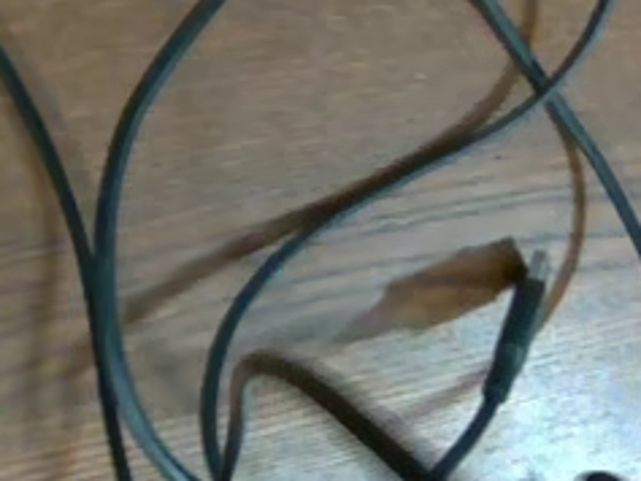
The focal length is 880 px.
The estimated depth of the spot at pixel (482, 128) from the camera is 248 mm.
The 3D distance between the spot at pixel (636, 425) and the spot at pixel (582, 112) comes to 104 mm.
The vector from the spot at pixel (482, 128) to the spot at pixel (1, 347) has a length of 140 mm.
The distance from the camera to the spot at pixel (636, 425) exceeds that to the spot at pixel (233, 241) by 76 mm.
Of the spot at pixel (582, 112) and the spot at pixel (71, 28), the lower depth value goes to the spot at pixel (71, 28).
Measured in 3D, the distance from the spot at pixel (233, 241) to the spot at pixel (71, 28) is 64 mm.
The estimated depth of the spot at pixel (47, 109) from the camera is 191 mm.
